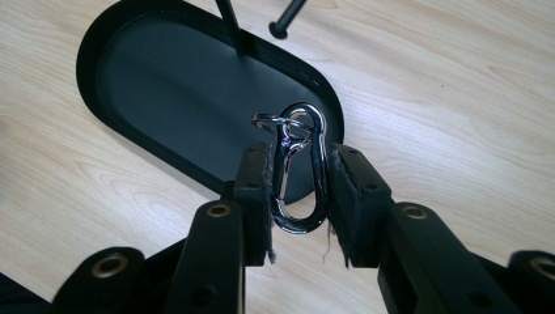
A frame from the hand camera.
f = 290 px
Input: Work out how far the carabiner @ column 300, row 172 is from the camera's viewpoint. (Unit: cm) Round it. Use a full sentence.
Output: Seen from the camera, the carabiner @ column 300, row 172 lies at a depth of 29 cm.
Input: Work out how far the point at column 300, row 17 is from the camera's viewpoint. (Unit: cm) Round it. Use a full sentence.
Output: Seen from the camera, the point at column 300, row 17 lies at a depth of 32 cm.
Input: Work out how far the point at column 212, row 166 is from the camera's viewpoint. (Unit: cm) Round it. Use a full sentence.
Output: Seen from the camera, the point at column 212, row 166 lies at a depth of 30 cm.
Input: Work out how far the point at column 524, row 204 is from the camera's viewpoint. (Unit: cm) Round it. Use a full sentence.
Output: Seen from the camera, the point at column 524, row 204 lies at a depth of 28 cm.
